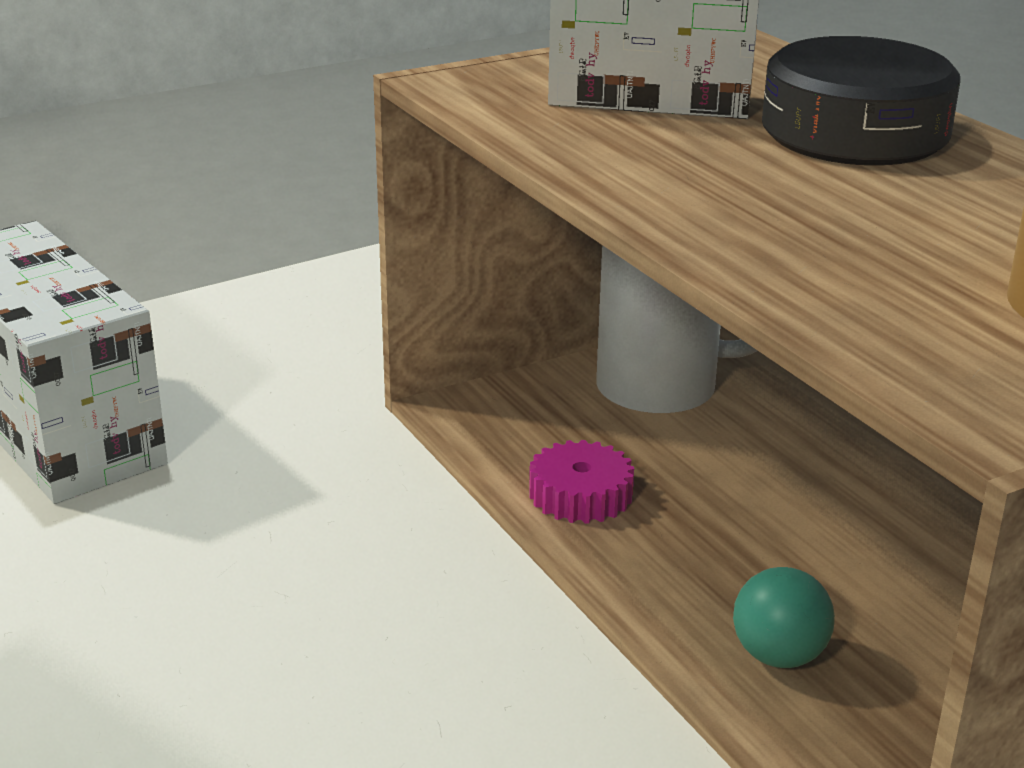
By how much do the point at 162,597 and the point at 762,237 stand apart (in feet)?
1.061

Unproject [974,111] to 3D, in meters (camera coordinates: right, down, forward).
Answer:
(1.233, -0.726, 3.984)

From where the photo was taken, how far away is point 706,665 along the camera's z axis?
64.5 centimetres

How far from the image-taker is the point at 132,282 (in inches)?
118.76

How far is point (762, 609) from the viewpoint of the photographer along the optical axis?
62.4 centimetres

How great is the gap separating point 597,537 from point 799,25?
421.6cm

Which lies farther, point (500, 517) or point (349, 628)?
point (500, 517)

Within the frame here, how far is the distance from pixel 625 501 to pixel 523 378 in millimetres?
144

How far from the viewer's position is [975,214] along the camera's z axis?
0.607 metres

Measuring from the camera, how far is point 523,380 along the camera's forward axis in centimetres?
86.2

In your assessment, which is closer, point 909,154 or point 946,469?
point 946,469

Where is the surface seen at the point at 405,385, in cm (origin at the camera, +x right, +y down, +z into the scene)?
(-6.0, 0.1, 84.1)

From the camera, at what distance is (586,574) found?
701 millimetres

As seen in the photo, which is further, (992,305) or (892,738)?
(892,738)

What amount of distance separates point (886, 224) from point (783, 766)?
21.9 cm

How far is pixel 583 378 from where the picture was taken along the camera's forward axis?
0.865 m

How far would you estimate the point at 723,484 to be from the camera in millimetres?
769
